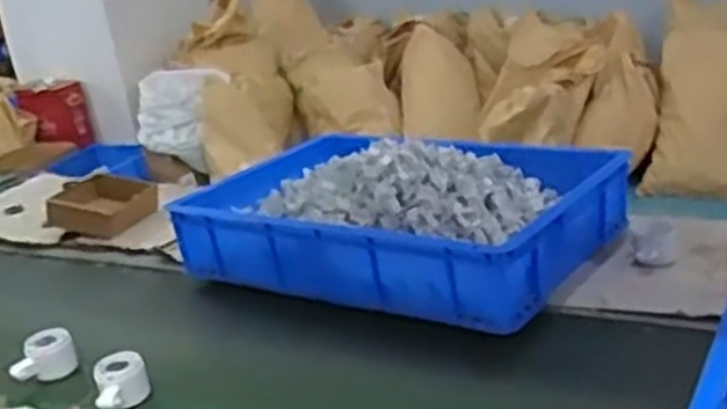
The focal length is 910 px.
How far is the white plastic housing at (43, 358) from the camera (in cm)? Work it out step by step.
Edges: (9, 367), (78, 367)
Actual span ≈ 9.4 cm
Span in pixels = 78 - 9 = 69 px
Depth = focal length · actual span / span in pixels = 910 · 9.4 / 69 = 124.0 cm
